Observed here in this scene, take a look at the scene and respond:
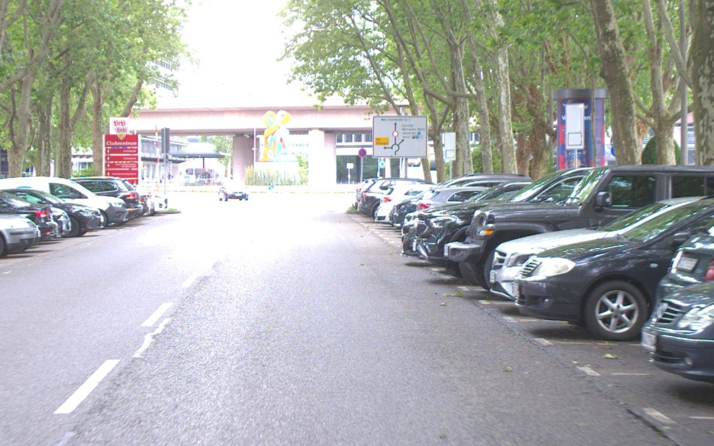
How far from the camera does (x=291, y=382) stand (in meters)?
12.8

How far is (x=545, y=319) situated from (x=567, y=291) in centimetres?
46

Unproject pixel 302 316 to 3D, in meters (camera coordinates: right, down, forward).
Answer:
(-0.62, 1.06, 19.04)

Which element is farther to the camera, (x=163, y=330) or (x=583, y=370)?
(x=163, y=330)

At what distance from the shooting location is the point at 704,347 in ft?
38.4

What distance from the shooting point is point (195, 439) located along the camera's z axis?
999 cm

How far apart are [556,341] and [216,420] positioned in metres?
6.48

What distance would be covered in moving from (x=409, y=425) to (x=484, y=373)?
291 cm

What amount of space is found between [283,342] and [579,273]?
9.83 feet

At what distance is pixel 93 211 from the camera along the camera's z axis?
46.6 metres

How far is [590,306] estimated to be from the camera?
1625cm

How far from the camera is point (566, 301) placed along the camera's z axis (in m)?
16.4

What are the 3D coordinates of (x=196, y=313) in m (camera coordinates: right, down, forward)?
(-1.84, 1.03, 19.07)

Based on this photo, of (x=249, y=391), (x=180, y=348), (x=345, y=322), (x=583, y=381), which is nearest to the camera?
(x=249, y=391)

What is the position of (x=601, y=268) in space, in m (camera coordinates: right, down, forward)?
(2.38, 0.45, 16.27)

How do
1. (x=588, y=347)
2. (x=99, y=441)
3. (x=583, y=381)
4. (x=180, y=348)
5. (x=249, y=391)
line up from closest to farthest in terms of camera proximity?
(x=99, y=441) < (x=249, y=391) < (x=583, y=381) < (x=180, y=348) < (x=588, y=347)

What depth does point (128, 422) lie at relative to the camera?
1072 centimetres

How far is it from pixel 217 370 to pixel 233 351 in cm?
140

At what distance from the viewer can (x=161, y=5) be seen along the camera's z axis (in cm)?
7702

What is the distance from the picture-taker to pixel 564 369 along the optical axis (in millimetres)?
14175

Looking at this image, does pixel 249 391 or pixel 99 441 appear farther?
pixel 249 391

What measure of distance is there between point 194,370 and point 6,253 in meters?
21.4

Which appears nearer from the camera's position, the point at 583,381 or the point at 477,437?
the point at 477,437
